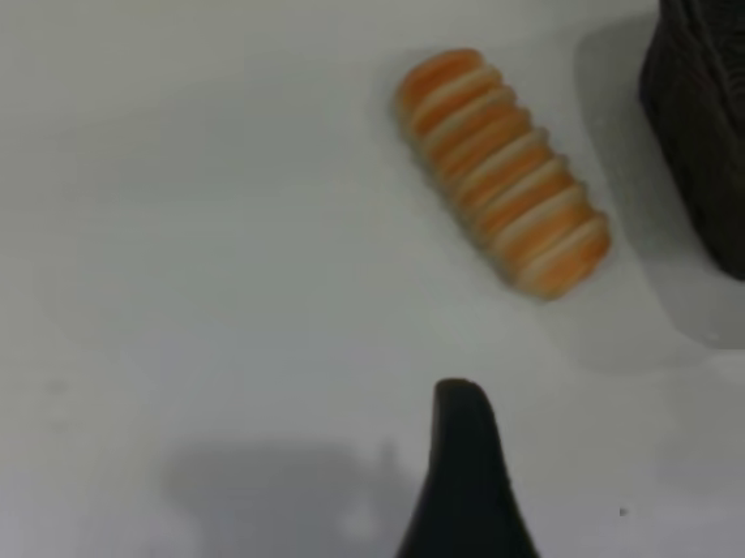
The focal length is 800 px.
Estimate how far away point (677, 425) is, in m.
0.42
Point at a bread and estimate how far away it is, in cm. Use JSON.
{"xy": [504, 189], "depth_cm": 41.7}
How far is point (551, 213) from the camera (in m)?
0.41
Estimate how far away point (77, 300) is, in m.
0.43
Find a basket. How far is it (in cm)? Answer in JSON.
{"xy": [698, 103], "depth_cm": 38.8}
